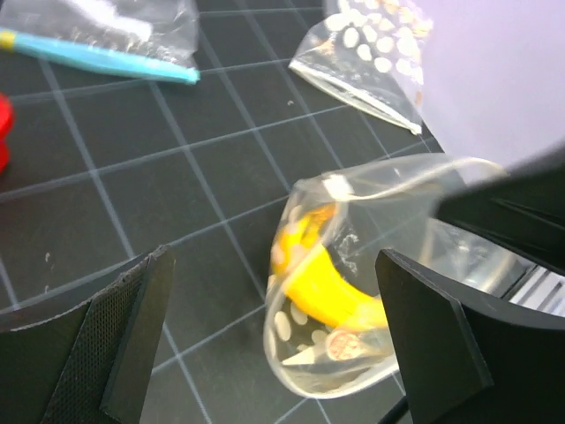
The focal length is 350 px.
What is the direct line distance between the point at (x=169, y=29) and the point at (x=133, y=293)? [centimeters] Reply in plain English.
The vector from the point at (x=169, y=29) to the point at (x=133, y=293) has a length of 46.7 centimeters.
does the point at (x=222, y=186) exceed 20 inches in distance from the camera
No
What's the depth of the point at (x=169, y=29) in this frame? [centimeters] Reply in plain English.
The range from the camera to the point at (x=169, y=29) is 46.9 centimeters.
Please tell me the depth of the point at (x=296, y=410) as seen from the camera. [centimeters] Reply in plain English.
Looking through the camera, the point at (x=296, y=410) is about 36.4 centimeters away.
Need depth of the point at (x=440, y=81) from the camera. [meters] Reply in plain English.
The z-distance from the camera to the point at (x=440, y=81) is 0.662 meters.
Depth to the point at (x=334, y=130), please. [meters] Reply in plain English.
The distance from the camera to the point at (x=334, y=130) is 0.548 meters.
